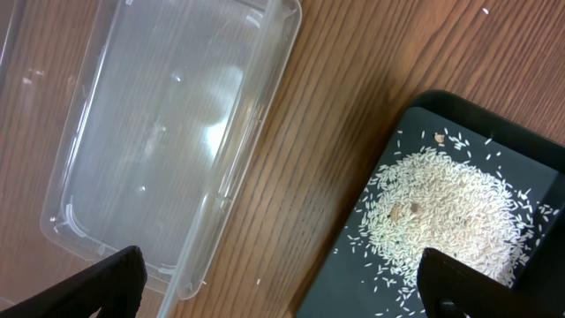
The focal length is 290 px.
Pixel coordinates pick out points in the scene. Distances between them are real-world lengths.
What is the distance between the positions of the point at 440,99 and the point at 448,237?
12.8 cm

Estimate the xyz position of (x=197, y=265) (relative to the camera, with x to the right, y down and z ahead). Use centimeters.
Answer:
(-8.7, 11.3, 29.9)

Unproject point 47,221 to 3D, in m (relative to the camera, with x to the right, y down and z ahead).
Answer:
(-0.258, 0.070, 0.314)

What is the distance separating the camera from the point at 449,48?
0.252 m

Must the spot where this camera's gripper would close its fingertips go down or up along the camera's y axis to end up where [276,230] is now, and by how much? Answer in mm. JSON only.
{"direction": "down", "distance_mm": 39}

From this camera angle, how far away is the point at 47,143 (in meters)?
0.303

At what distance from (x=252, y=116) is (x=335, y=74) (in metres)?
0.087

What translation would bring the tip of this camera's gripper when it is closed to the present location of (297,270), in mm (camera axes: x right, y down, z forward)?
(18, 80, 196)

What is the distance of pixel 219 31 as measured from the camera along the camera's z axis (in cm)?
26.8

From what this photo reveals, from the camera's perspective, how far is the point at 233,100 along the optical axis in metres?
0.274

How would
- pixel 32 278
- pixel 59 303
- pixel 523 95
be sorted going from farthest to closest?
pixel 32 278, pixel 523 95, pixel 59 303

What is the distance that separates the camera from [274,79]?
0.269 meters

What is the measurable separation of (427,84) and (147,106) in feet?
0.876

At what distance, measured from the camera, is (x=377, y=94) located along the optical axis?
26.3cm

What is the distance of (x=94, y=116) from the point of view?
293mm

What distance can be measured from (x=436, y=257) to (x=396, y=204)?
0.194 meters

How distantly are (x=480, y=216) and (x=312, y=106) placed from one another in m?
0.186

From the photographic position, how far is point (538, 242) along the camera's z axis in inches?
10.18

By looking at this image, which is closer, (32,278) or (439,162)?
(439,162)

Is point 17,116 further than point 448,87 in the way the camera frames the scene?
Yes

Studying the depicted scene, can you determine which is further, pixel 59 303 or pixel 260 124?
pixel 260 124

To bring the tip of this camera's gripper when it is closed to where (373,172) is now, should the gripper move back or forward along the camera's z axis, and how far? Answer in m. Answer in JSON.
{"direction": "forward", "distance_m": 0.173}

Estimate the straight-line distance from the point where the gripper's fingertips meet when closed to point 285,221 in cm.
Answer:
19.3

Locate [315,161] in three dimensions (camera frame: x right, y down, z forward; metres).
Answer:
(0.034, 0.003, 0.276)

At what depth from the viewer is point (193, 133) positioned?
0.282 meters

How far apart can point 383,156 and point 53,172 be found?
34.3 centimetres

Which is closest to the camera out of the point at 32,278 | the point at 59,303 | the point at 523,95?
the point at 59,303
